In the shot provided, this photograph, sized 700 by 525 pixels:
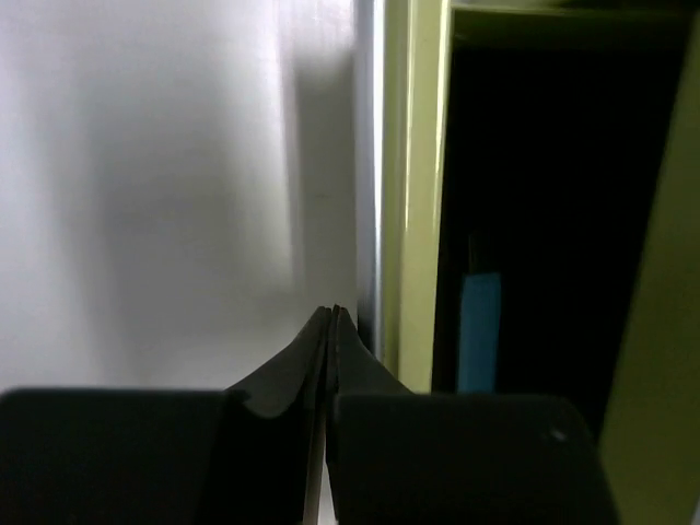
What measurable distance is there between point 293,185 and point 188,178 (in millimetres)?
41

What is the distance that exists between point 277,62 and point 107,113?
0.064 m

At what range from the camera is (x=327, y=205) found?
18.3 centimetres

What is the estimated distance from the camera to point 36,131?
151 millimetres

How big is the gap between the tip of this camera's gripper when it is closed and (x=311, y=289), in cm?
4.6

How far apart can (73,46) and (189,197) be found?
62mm

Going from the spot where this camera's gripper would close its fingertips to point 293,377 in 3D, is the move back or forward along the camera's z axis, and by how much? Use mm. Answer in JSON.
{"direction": "back", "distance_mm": 64}

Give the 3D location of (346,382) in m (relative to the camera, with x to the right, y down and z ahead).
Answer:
(-0.001, 0.022, 0.083)

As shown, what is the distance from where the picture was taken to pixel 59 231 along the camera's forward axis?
163mm

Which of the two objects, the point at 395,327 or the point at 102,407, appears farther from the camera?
the point at 395,327

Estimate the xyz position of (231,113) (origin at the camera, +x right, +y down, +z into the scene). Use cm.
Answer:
(-4.5, -6.0, 16.3)

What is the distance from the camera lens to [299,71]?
163 millimetres

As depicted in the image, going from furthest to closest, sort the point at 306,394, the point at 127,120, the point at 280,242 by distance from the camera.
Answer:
the point at 280,242
the point at 127,120
the point at 306,394

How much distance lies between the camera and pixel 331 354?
101 mm

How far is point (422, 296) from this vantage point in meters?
0.119

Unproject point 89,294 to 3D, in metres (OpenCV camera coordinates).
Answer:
(-0.107, 0.011, 0.174)

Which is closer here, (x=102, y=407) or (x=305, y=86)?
(x=102, y=407)

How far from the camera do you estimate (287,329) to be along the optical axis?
7.79 inches

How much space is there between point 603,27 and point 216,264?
0.156 m

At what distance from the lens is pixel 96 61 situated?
0.148m

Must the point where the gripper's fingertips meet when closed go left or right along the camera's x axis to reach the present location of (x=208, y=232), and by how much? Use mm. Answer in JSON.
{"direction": "left", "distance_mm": 52}

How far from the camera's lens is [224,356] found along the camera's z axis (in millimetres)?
196

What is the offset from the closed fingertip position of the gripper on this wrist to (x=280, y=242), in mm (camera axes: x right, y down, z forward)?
(-24, -28, 34)

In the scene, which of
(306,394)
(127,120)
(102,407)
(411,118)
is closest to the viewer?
(102,407)

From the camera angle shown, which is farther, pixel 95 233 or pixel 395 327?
pixel 95 233

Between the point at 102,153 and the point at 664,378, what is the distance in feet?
0.643

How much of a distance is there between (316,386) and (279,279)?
0.112 metres
